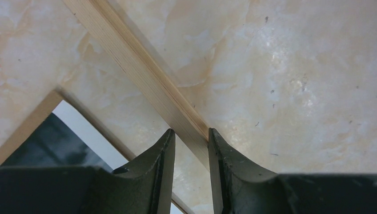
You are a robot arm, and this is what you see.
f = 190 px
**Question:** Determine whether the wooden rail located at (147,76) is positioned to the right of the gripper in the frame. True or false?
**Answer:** false

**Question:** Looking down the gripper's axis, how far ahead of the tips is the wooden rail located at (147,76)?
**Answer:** 2.5 cm

